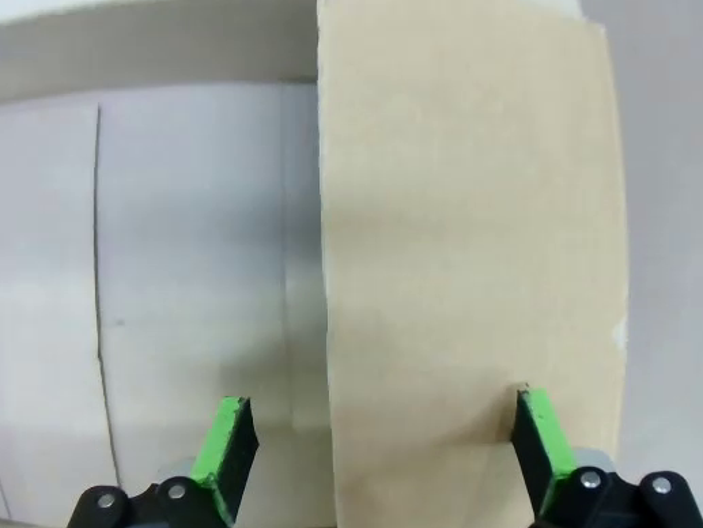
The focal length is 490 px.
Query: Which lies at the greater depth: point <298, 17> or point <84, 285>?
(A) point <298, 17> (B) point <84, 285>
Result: B
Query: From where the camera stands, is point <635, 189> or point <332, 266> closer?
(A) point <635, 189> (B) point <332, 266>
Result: B
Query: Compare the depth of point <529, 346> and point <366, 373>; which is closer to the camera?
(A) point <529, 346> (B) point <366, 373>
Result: B
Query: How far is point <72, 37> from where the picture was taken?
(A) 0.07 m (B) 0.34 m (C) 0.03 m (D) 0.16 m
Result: D
